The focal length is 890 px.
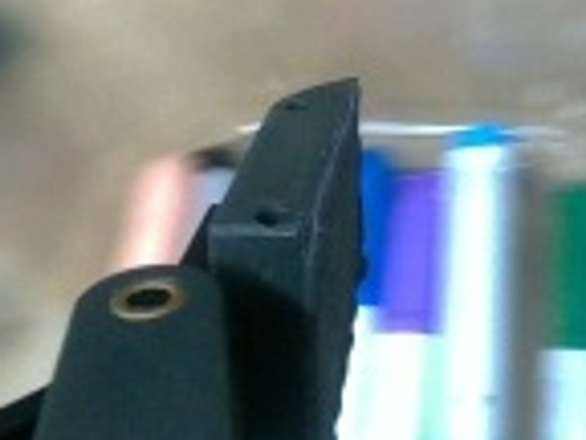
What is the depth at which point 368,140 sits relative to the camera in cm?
27.7

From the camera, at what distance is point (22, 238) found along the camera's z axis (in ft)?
0.985

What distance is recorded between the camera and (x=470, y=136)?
10.06 inches

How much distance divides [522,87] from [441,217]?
0.188 feet

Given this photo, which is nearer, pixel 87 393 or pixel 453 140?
pixel 87 393

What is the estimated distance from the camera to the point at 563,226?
0.764ft

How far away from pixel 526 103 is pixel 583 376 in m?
0.088

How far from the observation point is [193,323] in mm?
71

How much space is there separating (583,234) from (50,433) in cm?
19.2

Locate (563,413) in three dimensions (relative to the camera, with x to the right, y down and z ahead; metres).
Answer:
(0.067, 0.048, 0.218)

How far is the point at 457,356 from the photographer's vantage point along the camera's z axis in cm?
22.7

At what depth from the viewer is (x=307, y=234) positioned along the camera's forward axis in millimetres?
76

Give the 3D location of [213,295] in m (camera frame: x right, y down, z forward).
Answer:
(-0.006, 0.006, 0.073)

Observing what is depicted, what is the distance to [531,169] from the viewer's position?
25.8 cm

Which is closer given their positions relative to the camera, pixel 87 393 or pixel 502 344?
pixel 87 393

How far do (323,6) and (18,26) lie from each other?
0.113 metres

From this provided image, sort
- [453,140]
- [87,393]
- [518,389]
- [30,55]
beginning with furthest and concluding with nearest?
1. [30,55]
2. [453,140]
3. [518,389]
4. [87,393]

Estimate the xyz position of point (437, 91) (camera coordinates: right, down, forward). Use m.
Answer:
(0.046, -0.041, 0.276)

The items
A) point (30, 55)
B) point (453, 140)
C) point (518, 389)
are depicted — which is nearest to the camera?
point (518, 389)

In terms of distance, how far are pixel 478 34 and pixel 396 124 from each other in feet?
0.133

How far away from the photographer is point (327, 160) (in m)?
0.086

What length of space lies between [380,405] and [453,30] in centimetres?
12.3
